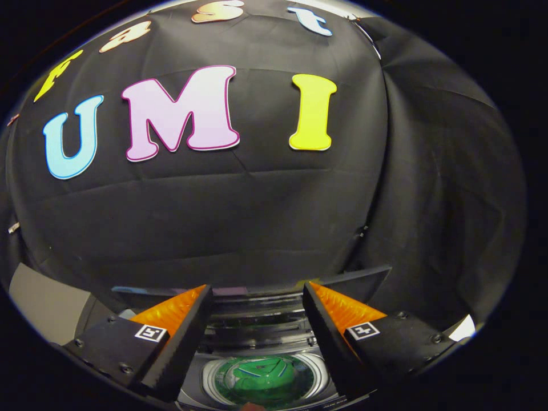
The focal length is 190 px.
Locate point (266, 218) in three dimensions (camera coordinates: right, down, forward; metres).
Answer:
(-0.026, 0.053, 0.645)

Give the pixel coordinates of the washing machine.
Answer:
(255, 337)

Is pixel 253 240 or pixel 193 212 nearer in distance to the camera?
pixel 193 212

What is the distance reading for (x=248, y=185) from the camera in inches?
22.94

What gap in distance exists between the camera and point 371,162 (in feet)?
2.154

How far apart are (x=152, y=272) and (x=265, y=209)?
55.0cm

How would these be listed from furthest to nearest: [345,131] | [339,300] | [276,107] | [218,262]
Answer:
[218,262]
[345,131]
[276,107]
[339,300]

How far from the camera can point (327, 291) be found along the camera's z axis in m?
0.127

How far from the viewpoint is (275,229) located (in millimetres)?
672

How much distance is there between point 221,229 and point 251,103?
47.7 cm

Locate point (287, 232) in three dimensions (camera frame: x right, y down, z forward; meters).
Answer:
(0.053, 0.113, 0.689)

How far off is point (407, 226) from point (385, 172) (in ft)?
0.845

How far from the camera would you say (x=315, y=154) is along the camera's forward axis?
1.961ft

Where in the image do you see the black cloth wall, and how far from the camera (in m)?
[232,217], 0.609 m

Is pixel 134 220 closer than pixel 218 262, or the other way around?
pixel 134 220

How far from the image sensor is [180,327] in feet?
0.235

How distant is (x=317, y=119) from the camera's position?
0.541m

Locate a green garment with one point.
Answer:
[264, 377]

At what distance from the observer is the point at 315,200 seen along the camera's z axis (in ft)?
2.193

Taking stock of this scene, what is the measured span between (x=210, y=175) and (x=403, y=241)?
0.761m

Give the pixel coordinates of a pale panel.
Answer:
(44, 302)
